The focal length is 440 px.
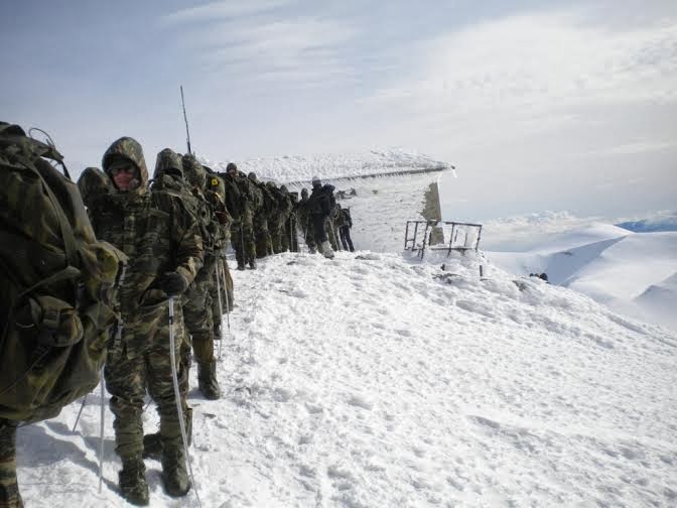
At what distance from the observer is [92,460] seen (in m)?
3.08

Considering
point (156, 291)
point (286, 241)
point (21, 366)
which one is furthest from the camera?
point (286, 241)

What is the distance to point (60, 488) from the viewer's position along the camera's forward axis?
2.54 meters

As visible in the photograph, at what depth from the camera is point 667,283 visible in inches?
2271

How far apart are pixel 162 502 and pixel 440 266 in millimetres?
11777

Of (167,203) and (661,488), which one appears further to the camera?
(661,488)

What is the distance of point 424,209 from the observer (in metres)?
25.3

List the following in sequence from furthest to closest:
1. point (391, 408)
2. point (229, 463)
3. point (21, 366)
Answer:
point (391, 408) > point (229, 463) > point (21, 366)

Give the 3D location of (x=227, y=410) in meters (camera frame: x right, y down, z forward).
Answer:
(-1.15, 1.61, 4.49)

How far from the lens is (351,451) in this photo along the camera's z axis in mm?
4051

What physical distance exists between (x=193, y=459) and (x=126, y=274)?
1.67m

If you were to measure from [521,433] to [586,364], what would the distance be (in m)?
4.04

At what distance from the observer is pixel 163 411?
3.08 meters

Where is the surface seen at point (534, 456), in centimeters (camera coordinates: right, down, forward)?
(204, 211, 455)

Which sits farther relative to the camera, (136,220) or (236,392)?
(236,392)

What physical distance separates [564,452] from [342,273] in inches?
284

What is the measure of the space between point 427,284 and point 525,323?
258 cm

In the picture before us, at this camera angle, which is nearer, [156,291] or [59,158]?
[59,158]

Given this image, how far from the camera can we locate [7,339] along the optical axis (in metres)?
1.64

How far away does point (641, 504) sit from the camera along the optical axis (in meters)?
3.96

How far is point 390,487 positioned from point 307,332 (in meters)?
3.87

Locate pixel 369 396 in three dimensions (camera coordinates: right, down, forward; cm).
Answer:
(37, 172, 525)

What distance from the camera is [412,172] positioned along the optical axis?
25.7 meters
